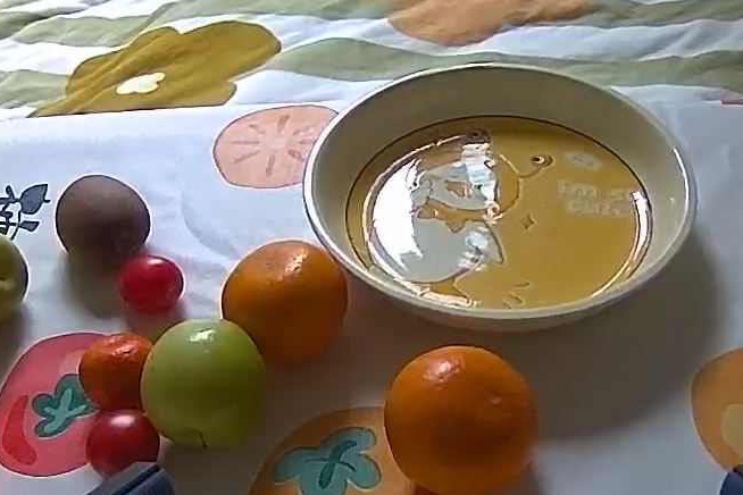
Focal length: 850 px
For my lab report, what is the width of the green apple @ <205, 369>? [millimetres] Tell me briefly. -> Close to 51 millimeters.
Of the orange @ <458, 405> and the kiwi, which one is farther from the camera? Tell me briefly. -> My answer is the kiwi.
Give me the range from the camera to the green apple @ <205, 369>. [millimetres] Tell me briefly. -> Its depth is about 333 millimeters.
